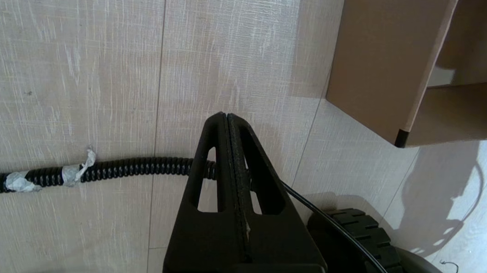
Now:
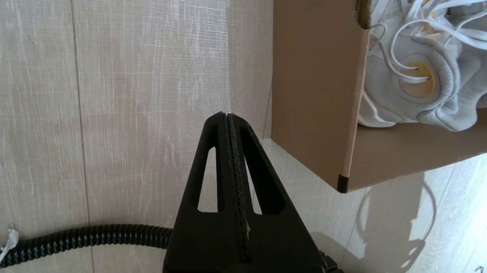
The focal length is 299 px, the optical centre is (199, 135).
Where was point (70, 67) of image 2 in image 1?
[160, 2]
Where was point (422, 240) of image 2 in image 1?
[461, 221]
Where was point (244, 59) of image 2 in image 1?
[318, 11]
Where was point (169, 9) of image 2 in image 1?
out of view
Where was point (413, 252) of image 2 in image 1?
[449, 232]
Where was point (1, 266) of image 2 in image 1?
[80, 180]
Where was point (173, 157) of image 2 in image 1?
[238, 101]
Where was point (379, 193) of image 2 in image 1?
[426, 165]
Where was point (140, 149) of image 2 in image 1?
[209, 89]
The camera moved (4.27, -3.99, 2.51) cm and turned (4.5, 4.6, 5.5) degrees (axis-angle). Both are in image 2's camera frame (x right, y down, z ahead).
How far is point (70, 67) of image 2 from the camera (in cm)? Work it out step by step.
Match in image 1: (160, 2)
Lens distortion: small
Without the rotation = (160, 2) rotated by (-4.5, -4.6, -5.5) degrees = (126, 33)
Shift in x = 126 - 70 = 56 px
Pixels from centre = 126 - 199 = -73 px
Depth = (focal length × move right - pixels from centre × move ahead) / shift = (299 × 4.27 - (-73) × 2.51) / 56 = (1276.73 - (-183.23)) / 56 = 1459.96 / 56 = 26.1 cm
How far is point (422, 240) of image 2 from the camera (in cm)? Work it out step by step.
Match in image 1: (461, 221)
Lens distortion: too large to triangulate
Estimated depth ≈ 57.1 cm
